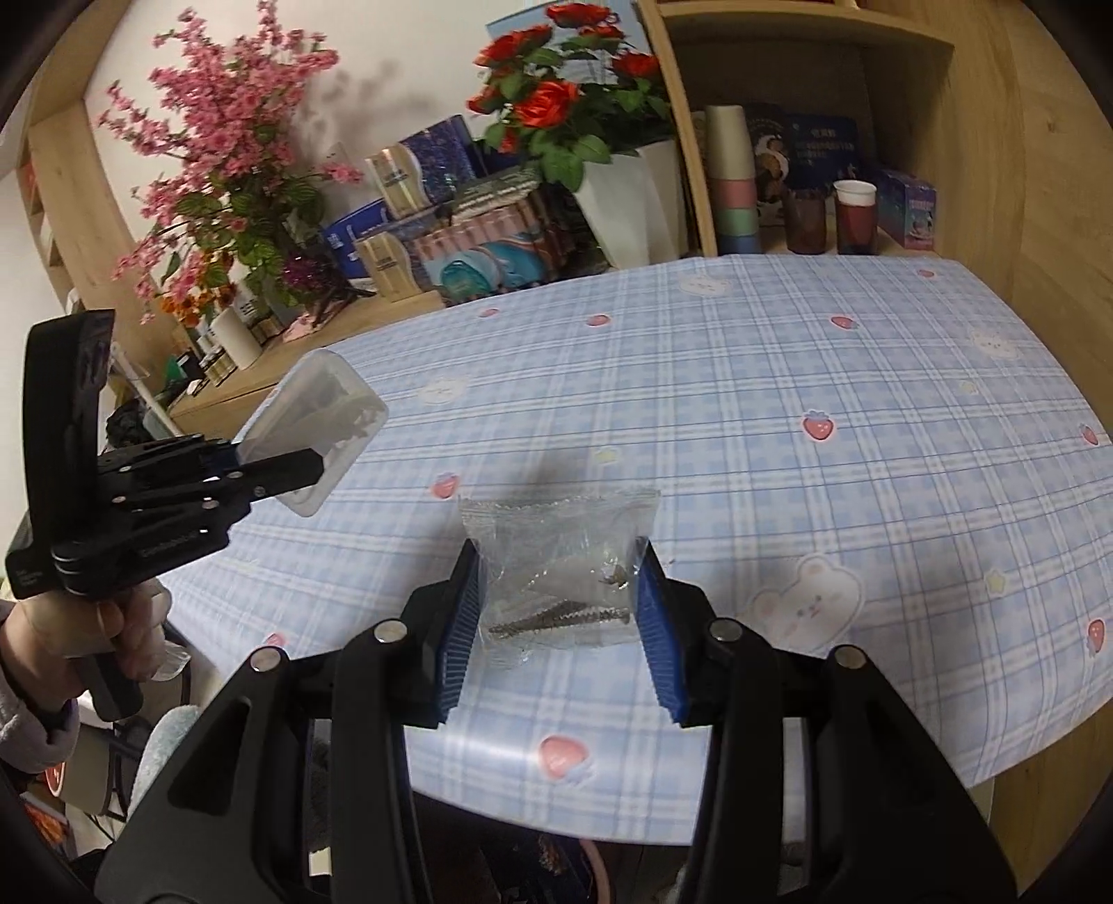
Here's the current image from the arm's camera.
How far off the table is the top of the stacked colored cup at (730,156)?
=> 19.5 cm
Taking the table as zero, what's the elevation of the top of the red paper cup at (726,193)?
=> 9.6 cm
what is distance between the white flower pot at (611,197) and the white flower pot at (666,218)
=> 8.4 cm
